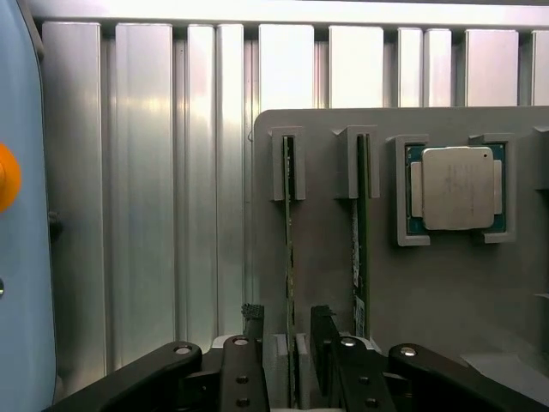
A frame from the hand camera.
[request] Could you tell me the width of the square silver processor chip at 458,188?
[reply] Roughly 1.5 in.
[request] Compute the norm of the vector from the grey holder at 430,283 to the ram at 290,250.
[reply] Roughly 3.3 in.
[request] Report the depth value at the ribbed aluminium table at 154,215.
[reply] Roughly 7.5 in.
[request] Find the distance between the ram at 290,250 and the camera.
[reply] Roughly 6.6 in.
